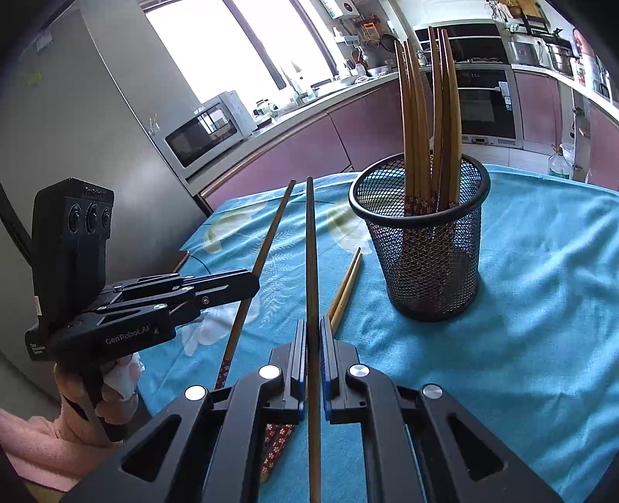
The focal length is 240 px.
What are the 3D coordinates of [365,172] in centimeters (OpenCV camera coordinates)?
(3.9, -6.7, 15.4)

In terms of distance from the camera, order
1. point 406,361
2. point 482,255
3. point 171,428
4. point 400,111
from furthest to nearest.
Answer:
point 400,111
point 482,255
point 406,361
point 171,428

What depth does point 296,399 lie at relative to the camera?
0.231 feet

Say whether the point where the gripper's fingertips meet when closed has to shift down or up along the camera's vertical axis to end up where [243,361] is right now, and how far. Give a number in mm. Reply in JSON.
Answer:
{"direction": "down", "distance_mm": 54}

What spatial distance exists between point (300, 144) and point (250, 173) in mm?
272

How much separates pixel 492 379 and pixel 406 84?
8.22 inches

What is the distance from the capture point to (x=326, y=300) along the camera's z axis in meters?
0.22

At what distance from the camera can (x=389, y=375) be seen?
0.14 metres

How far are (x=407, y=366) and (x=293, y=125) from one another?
99.0cm

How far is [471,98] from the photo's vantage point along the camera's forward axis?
1.27 metres

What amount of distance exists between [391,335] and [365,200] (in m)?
0.10

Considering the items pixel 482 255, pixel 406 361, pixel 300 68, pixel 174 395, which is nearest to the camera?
pixel 406 361

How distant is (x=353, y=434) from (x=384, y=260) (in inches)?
4.66

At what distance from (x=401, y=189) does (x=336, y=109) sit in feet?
3.60

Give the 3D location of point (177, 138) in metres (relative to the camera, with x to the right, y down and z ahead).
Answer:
(-0.530, -0.518, 0.736)

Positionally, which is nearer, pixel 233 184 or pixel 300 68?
pixel 233 184

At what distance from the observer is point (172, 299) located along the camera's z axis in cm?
11.9

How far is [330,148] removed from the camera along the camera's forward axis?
102.4 centimetres

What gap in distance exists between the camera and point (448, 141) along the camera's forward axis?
11.9 cm

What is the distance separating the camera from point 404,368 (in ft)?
0.47

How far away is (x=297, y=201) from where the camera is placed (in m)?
0.38

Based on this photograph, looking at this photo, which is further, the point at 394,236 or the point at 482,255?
the point at 482,255

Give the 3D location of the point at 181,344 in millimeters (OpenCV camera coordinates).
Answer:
(-170, 101, 268)

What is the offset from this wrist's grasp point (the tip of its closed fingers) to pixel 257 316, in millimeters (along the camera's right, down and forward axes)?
(-58, 15, 116)

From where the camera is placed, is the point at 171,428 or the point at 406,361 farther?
the point at 406,361

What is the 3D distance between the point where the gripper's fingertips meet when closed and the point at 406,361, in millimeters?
73

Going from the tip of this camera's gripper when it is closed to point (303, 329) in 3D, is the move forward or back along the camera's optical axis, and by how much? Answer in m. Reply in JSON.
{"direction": "back", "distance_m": 0.020}
